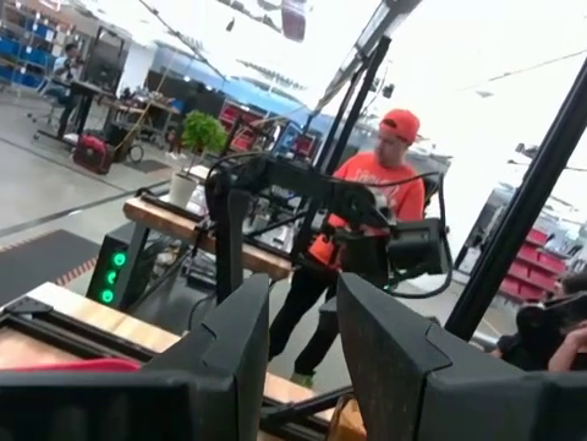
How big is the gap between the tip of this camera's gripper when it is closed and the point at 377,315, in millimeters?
32

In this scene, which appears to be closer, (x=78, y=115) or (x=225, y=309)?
(x=225, y=309)

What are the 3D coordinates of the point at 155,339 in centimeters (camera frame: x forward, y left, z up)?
(81.8, 29.2, -25.2)

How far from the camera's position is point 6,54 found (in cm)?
518.5

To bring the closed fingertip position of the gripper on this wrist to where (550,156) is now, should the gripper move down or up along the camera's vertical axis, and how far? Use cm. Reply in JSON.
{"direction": "up", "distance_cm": 11.2}

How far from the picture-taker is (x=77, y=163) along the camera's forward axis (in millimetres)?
5203

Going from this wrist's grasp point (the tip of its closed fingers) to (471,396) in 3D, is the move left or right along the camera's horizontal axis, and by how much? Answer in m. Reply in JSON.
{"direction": "right", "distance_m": 0.018}

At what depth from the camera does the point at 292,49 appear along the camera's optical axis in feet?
17.070

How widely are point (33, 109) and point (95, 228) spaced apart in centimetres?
343.1

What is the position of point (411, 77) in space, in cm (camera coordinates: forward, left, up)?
(497.2, -144.6, 175.7)

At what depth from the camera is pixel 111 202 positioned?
440.2 centimetres

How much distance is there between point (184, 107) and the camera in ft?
18.239

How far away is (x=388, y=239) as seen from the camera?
0.544 meters

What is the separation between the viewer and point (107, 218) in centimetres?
389.3

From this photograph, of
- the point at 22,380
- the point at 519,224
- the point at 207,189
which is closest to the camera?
the point at 22,380

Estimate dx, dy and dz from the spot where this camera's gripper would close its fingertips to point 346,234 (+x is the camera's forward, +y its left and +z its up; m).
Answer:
(0.459, -0.071, 0.000)

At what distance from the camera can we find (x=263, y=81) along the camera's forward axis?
5.326 metres

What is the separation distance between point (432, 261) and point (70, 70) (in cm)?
629.3

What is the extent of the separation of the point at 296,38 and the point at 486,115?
2.515m

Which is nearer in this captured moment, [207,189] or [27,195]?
[207,189]

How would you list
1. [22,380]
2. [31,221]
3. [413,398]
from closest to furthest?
1. [22,380]
2. [413,398]
3. [31,221]

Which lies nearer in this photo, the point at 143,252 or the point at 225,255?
the point at 225,255

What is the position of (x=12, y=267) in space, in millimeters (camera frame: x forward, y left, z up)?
(2457, 1829, -307)

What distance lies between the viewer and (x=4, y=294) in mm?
2161

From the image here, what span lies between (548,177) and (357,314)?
621 millimetres

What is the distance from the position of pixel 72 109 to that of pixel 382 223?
20.621 feet

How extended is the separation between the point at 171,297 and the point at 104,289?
0.569 meters
